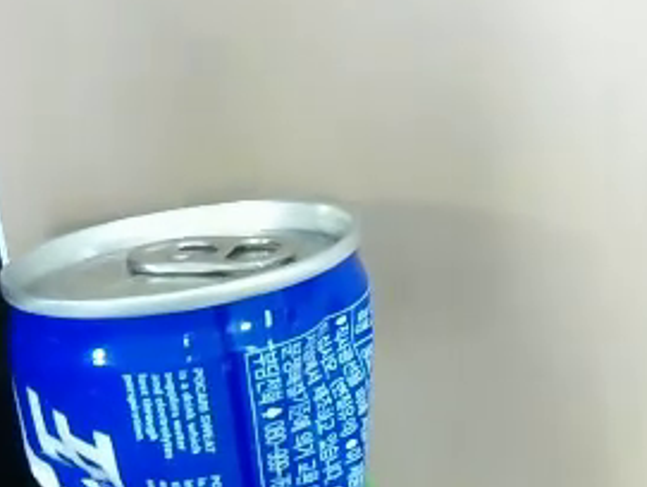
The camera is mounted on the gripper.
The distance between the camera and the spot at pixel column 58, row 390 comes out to 10.4 cm.
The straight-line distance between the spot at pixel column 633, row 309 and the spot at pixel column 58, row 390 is 9.9 cm.
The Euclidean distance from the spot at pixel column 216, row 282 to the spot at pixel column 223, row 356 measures 1.0 cm.
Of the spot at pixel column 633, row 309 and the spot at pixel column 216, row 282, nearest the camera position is the spot at pixel column 216, row 282.
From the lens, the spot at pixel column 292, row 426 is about 10.6 cm away.
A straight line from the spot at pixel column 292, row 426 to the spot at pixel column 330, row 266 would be 2.0 cm long.
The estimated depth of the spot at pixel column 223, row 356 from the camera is 10.1 cm.
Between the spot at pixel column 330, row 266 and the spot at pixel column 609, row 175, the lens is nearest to the spot at pixel column 330, row 266.
